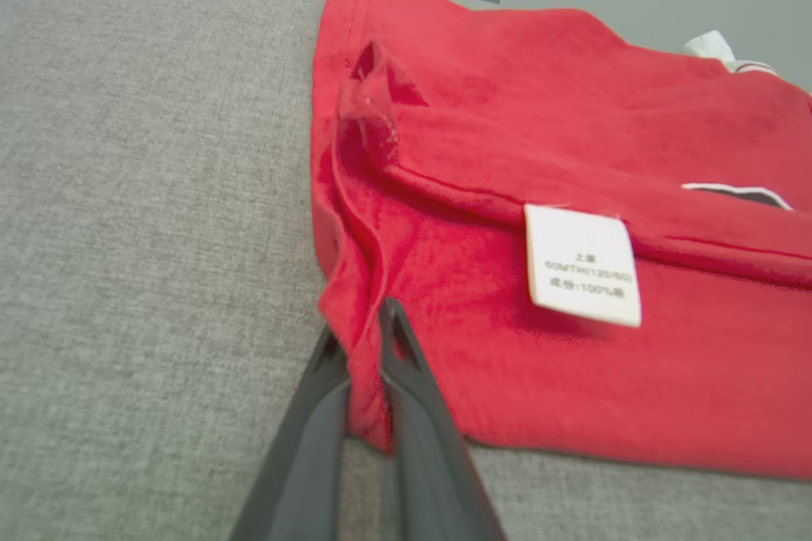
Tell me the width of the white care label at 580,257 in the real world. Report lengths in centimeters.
Best guess: 2.8 centimeters.

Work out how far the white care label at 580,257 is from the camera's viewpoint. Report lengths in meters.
Maybe 0.103 meters.

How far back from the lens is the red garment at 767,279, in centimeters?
It's 11.9 centimeters away.

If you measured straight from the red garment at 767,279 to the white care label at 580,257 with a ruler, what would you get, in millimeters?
roughly 71 millimeters

